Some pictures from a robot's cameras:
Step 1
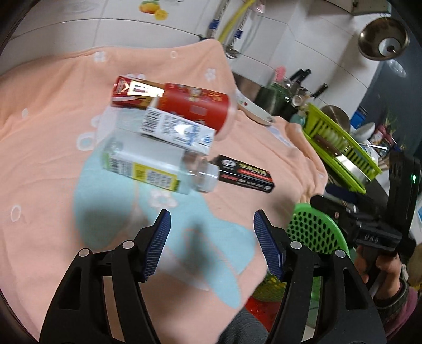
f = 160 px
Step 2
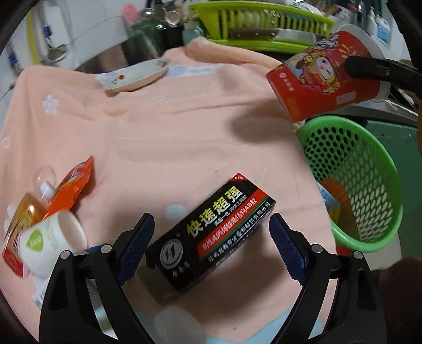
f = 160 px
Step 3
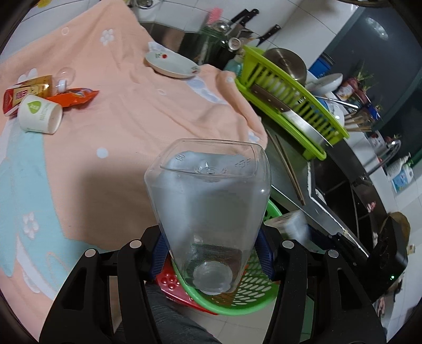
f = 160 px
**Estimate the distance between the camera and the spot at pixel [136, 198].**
Around 20.4 cm.

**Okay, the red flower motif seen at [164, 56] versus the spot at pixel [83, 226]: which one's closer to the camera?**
The spot at pixel [83, 226].

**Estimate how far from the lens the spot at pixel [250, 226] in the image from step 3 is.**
Around 7.9 cm.

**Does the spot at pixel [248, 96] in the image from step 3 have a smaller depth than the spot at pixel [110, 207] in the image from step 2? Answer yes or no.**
No.

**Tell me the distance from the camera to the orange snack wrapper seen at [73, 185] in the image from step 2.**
Around 14.3 cm.

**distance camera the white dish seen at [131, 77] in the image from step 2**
Around 35.9 cm.

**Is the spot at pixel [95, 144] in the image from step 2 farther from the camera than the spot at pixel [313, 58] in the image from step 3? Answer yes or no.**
No.

